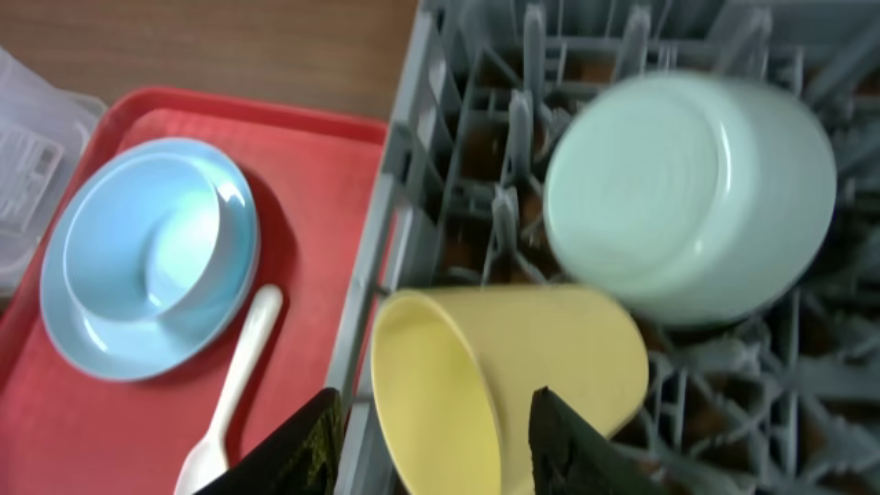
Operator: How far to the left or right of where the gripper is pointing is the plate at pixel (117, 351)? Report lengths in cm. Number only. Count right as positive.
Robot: -23.6
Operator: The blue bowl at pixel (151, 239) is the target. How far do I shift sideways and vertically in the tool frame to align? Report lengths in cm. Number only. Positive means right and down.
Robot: [-22.3, 6.8]
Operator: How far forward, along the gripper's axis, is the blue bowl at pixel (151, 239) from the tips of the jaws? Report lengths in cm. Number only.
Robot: 24.3
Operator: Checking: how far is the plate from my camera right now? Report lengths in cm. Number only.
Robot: 32.5
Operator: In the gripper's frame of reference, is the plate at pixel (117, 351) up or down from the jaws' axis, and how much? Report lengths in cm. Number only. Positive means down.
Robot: 13.5
